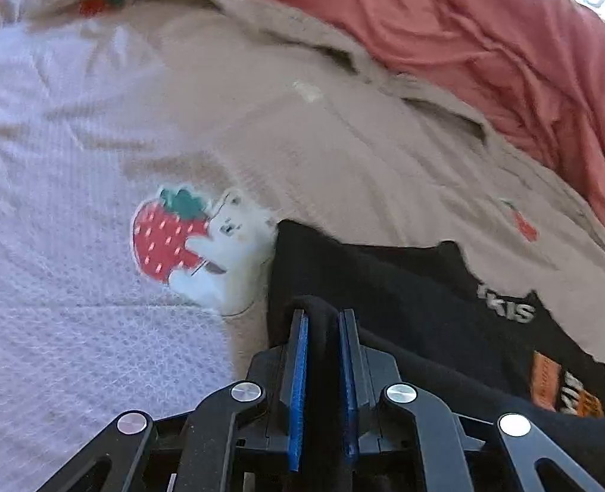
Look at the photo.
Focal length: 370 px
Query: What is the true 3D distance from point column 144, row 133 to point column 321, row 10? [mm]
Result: 338 mm
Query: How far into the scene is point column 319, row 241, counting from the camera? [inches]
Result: 8.5 in
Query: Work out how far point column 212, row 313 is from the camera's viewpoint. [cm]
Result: 19.6 cm
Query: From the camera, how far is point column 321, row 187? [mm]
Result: 293 mm
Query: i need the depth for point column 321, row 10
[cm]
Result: 43.1 cm
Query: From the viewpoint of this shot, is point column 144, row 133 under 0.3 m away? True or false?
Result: True
